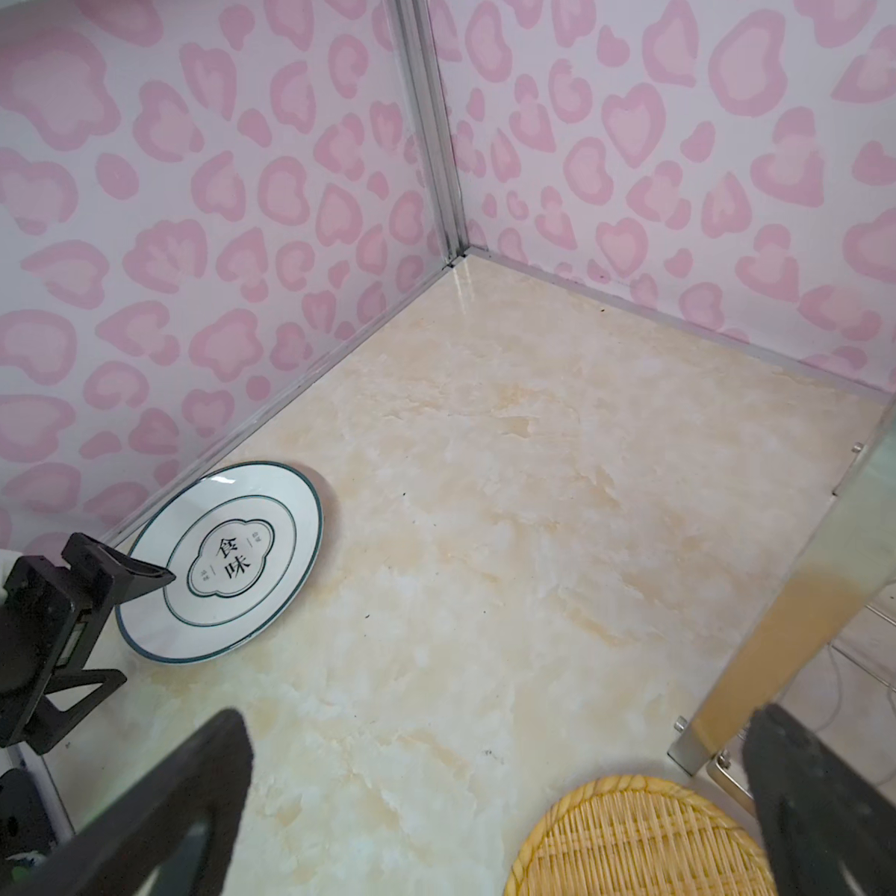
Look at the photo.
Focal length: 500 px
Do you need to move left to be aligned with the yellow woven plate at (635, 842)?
No.
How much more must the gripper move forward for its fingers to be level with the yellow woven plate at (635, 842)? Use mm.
Approximately 120 mm.
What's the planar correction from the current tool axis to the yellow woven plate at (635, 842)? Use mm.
90 mm right; 263 mm down.
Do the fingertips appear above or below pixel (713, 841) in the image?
Above.
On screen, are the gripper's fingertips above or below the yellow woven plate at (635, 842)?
Above.
